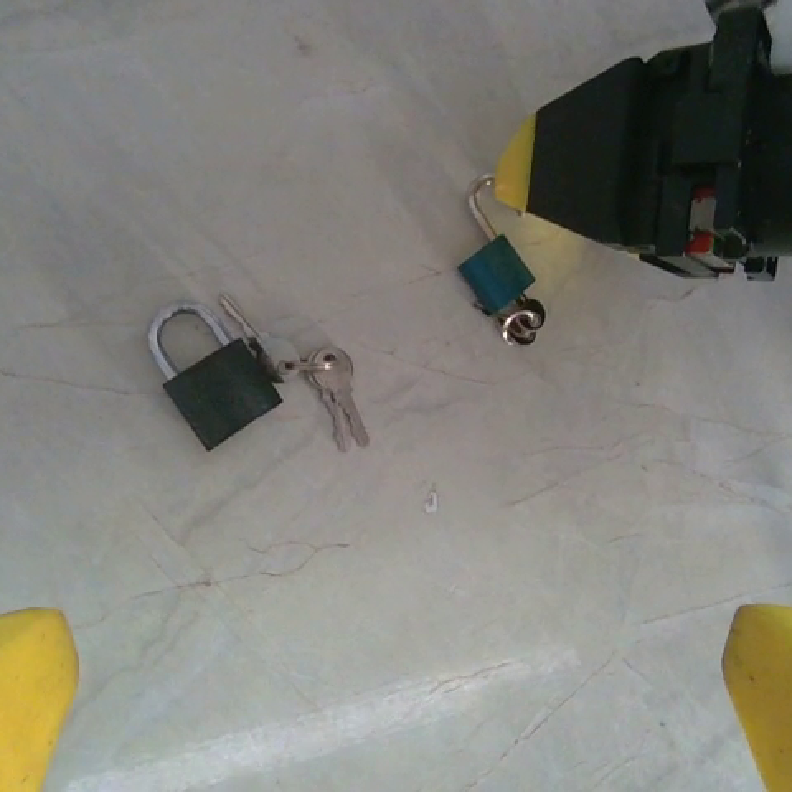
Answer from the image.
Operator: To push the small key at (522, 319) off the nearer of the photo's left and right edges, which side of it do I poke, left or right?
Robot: left
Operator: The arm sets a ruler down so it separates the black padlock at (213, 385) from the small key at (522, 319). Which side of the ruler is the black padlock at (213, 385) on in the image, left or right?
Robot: left
